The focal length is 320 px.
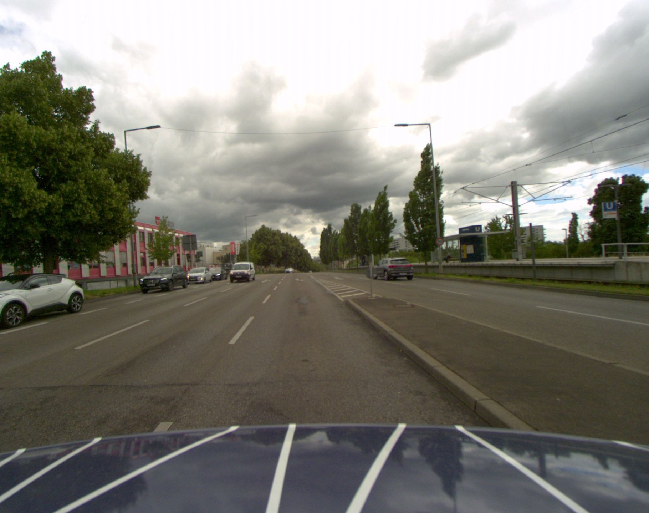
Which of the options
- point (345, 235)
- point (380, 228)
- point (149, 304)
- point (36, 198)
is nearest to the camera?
point (36, 198)

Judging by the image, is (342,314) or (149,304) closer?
(342,314)

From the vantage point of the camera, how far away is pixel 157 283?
19.0 m

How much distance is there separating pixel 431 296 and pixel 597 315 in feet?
17.3

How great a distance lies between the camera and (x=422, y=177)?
26927mm

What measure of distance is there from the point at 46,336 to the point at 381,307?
9.05m

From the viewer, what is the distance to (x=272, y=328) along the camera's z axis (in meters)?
8.07

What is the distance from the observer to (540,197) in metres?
27.7

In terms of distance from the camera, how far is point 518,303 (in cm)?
1138

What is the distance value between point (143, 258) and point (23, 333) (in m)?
41.6

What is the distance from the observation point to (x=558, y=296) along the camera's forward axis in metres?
12.9

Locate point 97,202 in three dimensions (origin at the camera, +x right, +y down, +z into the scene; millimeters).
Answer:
(-10564, -2489, 14118)

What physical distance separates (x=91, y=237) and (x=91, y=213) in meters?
2.45

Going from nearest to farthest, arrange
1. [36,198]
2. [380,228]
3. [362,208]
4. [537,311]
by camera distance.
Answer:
1. [537,311]
2. [36,198]
3. [380,228]
4. [362,208]

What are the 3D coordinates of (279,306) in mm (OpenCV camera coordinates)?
(-1680, 1830, 11604)

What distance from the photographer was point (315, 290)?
18.0m

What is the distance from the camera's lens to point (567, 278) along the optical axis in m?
21.2

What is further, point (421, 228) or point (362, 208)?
point (362, 208)

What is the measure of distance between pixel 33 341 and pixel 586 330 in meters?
12.3

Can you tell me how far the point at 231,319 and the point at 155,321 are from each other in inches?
90.3

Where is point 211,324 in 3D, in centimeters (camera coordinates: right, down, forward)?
(-311, 186, 854)

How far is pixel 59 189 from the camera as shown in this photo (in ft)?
44.1

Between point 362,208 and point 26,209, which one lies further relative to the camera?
point 362,208
